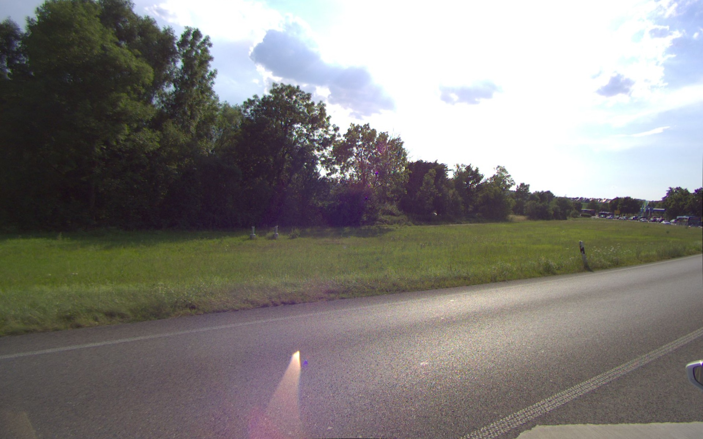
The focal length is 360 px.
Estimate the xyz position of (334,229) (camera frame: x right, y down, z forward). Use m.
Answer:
(-1.88, 0.66, 34.60)

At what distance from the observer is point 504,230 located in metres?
44.0

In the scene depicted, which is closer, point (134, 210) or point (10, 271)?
point (10, 271)

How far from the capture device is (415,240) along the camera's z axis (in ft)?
90.2

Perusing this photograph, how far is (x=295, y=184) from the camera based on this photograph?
40624mm

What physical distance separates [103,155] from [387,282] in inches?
1187

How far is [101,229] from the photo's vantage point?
23.1 meters

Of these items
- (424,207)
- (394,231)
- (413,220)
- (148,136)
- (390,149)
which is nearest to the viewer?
(148,136)

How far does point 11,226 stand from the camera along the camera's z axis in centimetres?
2268

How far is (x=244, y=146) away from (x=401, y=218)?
24917 mm

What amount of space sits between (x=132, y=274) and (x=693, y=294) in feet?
48.4

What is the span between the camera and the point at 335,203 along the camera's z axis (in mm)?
44364

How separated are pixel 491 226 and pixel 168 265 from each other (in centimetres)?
4678

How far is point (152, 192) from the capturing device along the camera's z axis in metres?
29.7

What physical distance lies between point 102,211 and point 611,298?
3257 centimetres

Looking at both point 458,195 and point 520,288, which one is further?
point 458,195

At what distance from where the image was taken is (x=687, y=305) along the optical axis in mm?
6790

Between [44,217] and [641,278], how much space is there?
3280 centimetres

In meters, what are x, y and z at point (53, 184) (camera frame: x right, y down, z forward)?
(-21.65, -2.61, 25.94)

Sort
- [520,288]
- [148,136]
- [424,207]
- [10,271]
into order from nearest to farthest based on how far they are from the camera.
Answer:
1. [520,288]
2. [10,271]
3. [148,136]
4. [424,207]

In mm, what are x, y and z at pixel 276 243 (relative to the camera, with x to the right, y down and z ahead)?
(-4750, 1275, 22156)

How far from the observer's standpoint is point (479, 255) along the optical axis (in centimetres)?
1755

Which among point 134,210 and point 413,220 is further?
point 413,220
